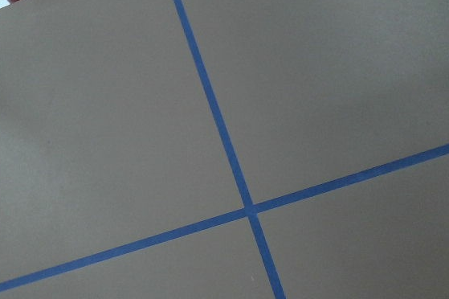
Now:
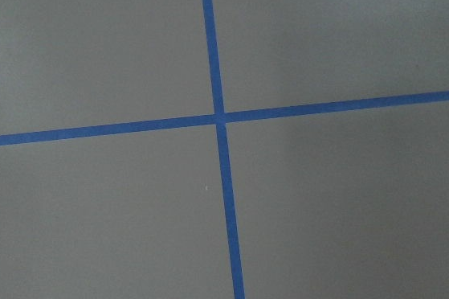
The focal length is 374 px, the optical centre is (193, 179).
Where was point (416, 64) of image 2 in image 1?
[426, 121]
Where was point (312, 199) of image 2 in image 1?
[357, 271]
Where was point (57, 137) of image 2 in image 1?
[112, 255]
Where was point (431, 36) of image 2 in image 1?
[434, 92]
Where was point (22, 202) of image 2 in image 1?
out of view
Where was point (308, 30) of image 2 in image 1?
[314, 115]
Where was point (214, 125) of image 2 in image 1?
[246, 218]
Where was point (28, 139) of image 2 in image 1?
[88, 262]
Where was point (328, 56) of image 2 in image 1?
[338, 133]
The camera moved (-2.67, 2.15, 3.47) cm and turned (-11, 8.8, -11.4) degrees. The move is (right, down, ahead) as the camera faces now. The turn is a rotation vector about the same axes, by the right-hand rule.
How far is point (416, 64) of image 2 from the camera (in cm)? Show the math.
In image 1: (426, 121)
Lens distortion: small
Corrected for the turn = (426, 121) rotated by (11, -8.8, 11.4) degrees = (373, 93)
Disparity in x = 373 - 416 = -43 px
Pixels from centre = 373 - 193 = 180 px
Depth = (focal length * move right - pixels from centre * move ahead) / disparity = (374 * (-2.67) - 180 * 3.47) / (-43) = (-998.58 - 624.6) / (-43) = -1623.18 / (-43) = 37.7 cm
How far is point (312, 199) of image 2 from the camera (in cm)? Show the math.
In image 1: (357, 271)
Lens distortion: small
Corrected for the turn = (357, 271) rotated by (11, -8.8, 11.4) degrees = (276, 218)
Disparity in x = 276 - 312 = -36 px
Pixels from centre = 276 - 193 = 83 px
Depth = (focal length * move right - pixels from centre * move ahead) / disparity = (374 * (-2.67) - 83 * 3.47) / (-36) = (-998.58 - 288.01) / (-36) = -1286.59 / (-36) = 35.7 cm
